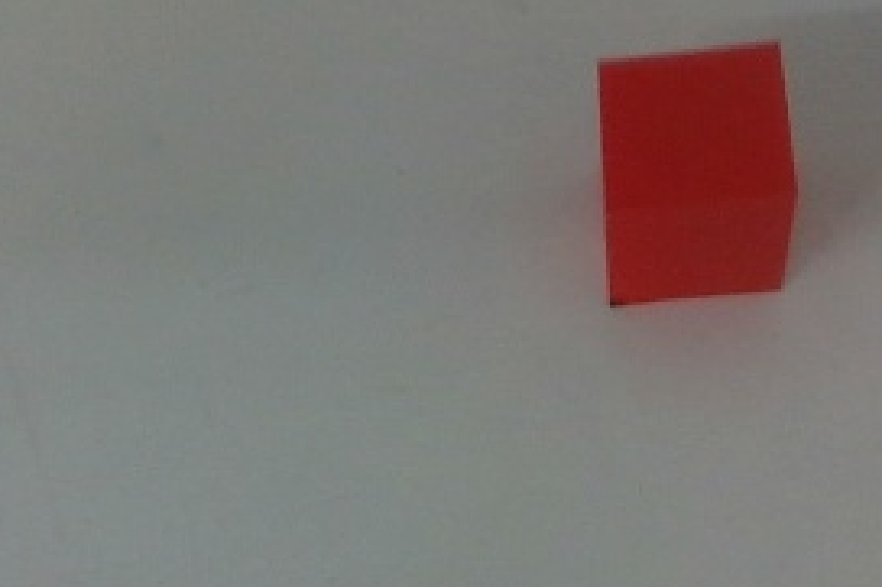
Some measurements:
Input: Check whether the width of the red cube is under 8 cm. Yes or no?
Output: yes
